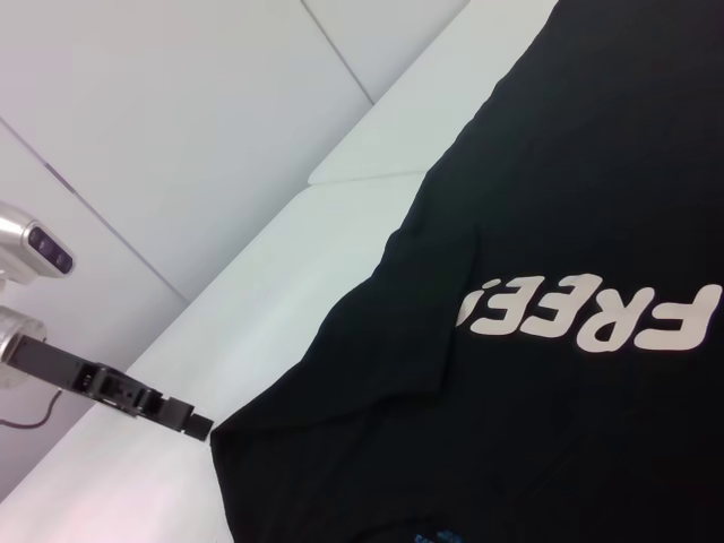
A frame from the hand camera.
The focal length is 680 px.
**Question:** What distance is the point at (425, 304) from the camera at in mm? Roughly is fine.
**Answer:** That's 517 millimeters.

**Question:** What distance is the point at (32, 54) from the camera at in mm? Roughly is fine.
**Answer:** That's 825 millimeters.

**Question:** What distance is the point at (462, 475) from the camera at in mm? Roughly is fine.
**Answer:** That's 370 millimeters.

